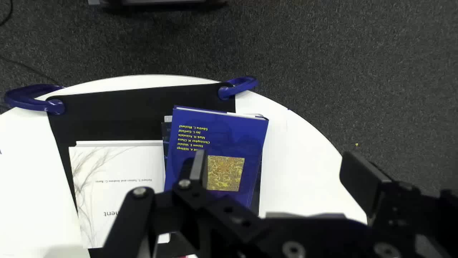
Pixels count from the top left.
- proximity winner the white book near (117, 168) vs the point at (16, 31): white book near (117, 168)
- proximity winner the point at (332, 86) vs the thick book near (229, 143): thick book near (229, 143)
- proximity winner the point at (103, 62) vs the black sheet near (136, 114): black sheet near (136, 114)
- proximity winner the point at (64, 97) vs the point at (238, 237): point at (238, 237)
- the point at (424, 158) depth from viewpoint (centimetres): 161.6
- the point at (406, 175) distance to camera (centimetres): 162.7
